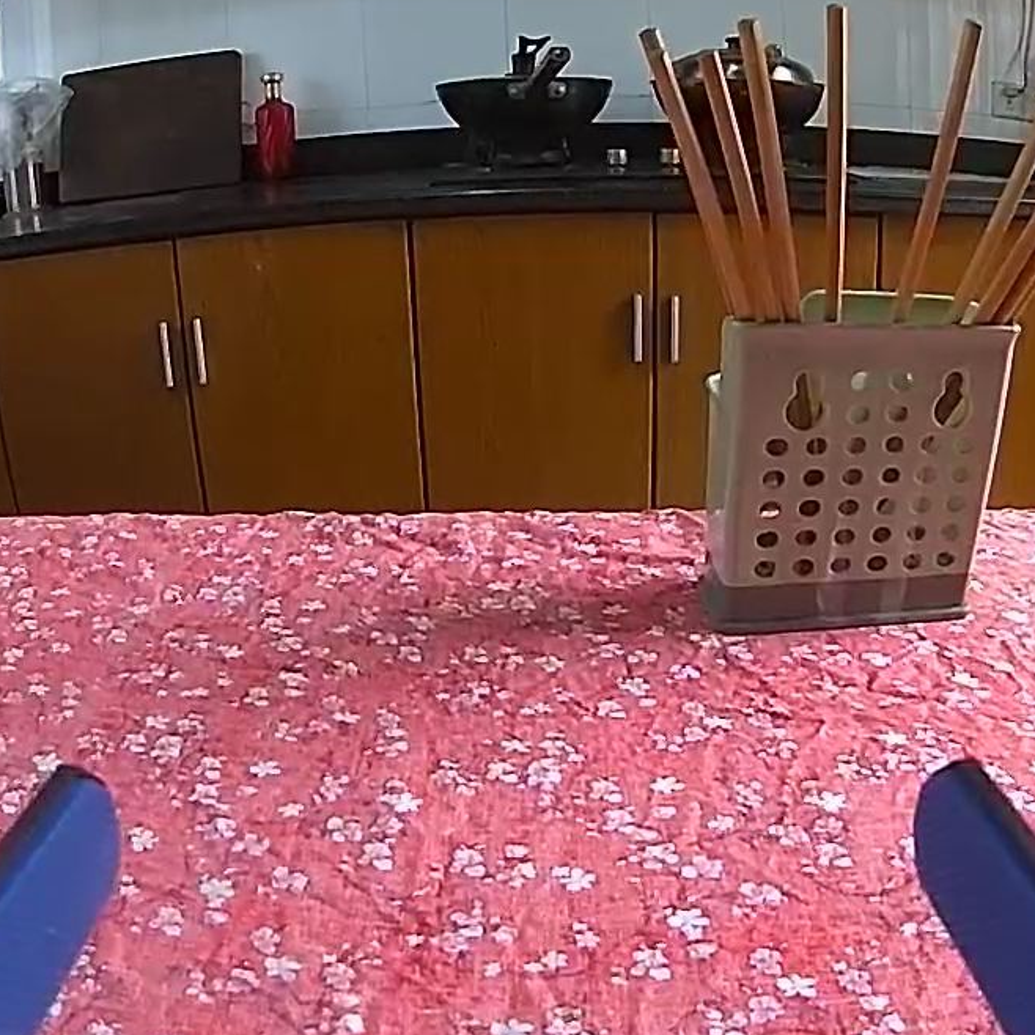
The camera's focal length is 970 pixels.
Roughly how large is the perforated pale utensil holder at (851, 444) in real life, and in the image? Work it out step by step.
True size ≈ 15.2 cm
Edges: (854, 624), (864, 293)
Size in pixels = √((864 − 854)² + (624 − 293)²) = 331 px
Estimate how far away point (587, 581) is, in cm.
47.4
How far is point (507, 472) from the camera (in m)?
1.57
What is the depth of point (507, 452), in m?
1.56
